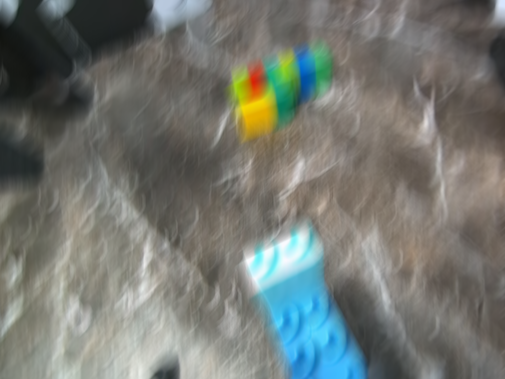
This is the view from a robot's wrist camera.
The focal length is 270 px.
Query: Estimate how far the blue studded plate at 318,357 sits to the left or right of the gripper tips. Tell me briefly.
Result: Maybe 2.3 centimetres to the right.
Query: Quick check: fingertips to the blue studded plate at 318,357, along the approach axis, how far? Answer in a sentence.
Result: I'd say 2.2 centimetres.
